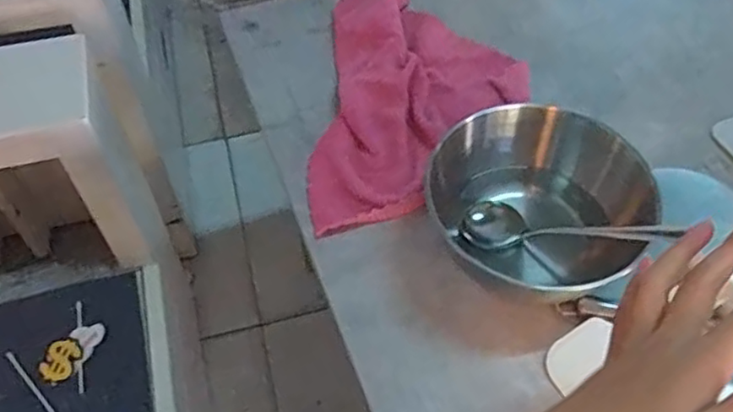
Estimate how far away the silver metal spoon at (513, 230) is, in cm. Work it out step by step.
Edges: (458, 228), (687, 228)
Physical size parallel to the image plane ~ 16.8 cm
Size in pixels = 687 - 458 = 229 px
Focal length ~ 650 px
Depth = focal length * physical size / size in pixels = 650 * 16.8 / 229 = 47.7 cm
